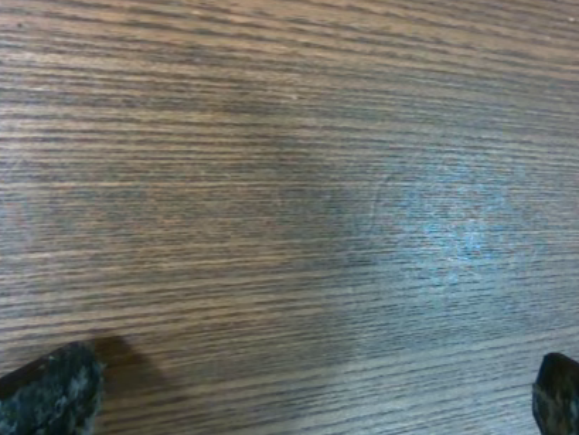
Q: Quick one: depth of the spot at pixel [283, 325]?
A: 117 millimetres
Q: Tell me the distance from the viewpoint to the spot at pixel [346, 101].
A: 120 millimetres
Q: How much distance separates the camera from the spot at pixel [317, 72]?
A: 118 millimetres
